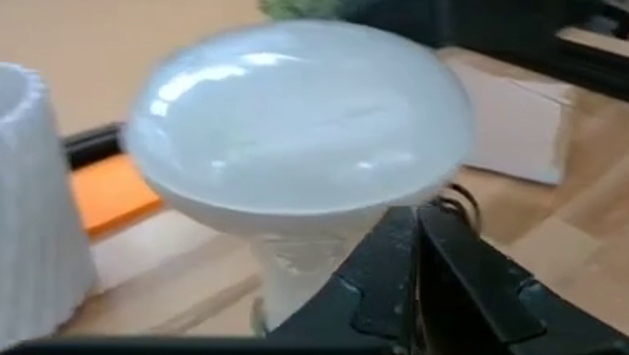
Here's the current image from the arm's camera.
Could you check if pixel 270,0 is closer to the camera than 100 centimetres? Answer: Yes.
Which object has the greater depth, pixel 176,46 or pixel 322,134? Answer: pixel 176,46
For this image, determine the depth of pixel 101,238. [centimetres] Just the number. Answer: 36.3
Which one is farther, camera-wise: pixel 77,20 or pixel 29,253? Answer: pixel 77,20
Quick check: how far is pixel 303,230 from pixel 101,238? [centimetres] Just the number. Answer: 26.0
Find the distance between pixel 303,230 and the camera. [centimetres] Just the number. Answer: 14.2
